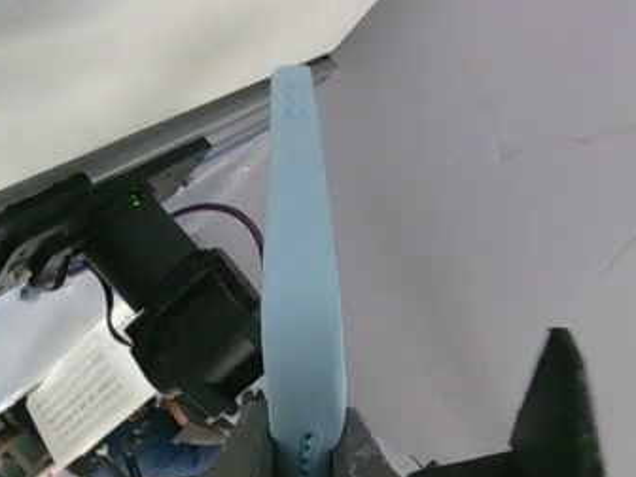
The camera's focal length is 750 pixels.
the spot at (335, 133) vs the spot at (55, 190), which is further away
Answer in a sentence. Given the spot at (335, 133) and the spot at (55, 190), the farther one from the lens is the spot at (335, 133).
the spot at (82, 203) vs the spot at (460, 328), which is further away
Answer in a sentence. Given the spot at (82, 203) and the spot at (460, 328), the farther one from the lens is the spot at (460, 328).
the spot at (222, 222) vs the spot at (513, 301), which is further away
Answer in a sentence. Given the spot at (222, 222) and the spot at (513, 301), the farther one from the lens is the spot at (222, 222).
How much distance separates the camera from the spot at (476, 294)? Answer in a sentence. By my estimate, the spot at (476, 294) is 759 millimeters from the camera.
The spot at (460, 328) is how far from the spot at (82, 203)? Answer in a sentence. The straight-line distance between the spot at (82, 203) and the spot at (460, 328) is 457 millimeters.
